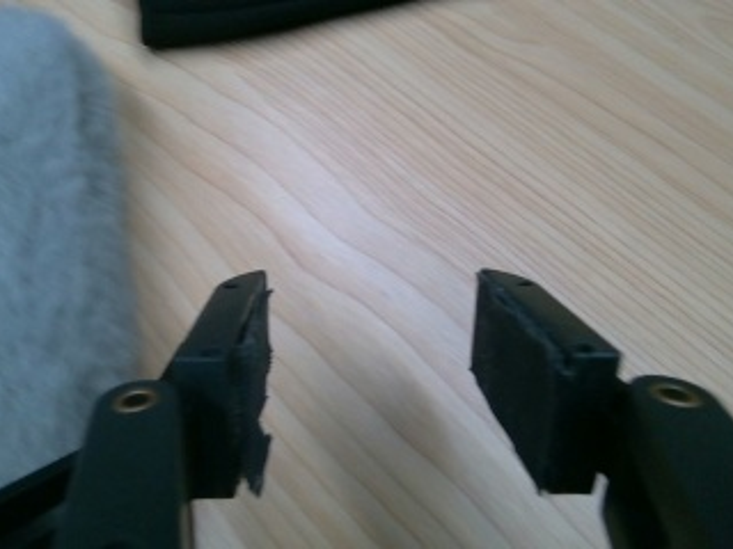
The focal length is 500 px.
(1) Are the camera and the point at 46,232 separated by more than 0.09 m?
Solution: Yes.
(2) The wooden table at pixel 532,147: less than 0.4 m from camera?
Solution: Yes.
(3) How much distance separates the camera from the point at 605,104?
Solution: ~0.180 m.
